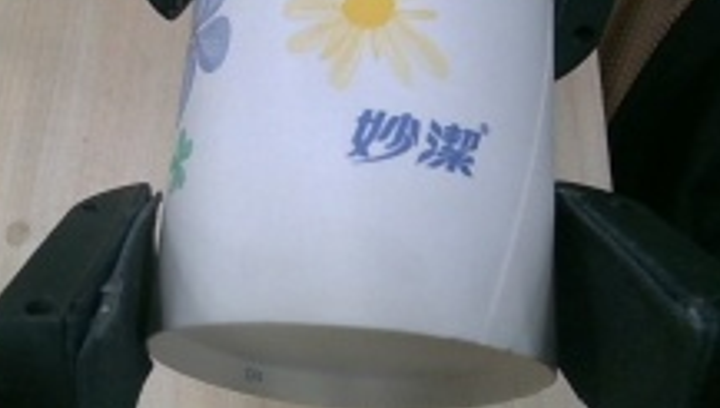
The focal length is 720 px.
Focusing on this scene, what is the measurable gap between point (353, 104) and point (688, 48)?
0.25 m

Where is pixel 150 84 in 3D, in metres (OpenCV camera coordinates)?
(-0.056, -0.032, 0.186)

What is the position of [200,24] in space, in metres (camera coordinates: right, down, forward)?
(-0.019, -0.021, 0.083)

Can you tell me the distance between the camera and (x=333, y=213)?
0.223ft

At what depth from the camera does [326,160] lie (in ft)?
0.23

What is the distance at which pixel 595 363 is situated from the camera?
0.08 m

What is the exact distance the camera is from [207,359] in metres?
0.09

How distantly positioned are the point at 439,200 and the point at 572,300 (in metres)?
0.03

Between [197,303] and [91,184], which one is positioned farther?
[91,184]

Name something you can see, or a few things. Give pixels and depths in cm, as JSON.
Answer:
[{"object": "cup", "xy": [360, 91], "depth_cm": 7.1}]

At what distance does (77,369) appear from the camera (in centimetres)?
6.3

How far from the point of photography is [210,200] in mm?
73

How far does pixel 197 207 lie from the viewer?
7.5 cm

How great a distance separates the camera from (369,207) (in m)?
0.07

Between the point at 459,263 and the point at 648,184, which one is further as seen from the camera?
the point at 648,184

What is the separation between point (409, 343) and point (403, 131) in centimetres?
2.1

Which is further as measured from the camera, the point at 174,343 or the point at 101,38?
the point at 101,38

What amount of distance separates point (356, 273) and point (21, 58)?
154 millimetres
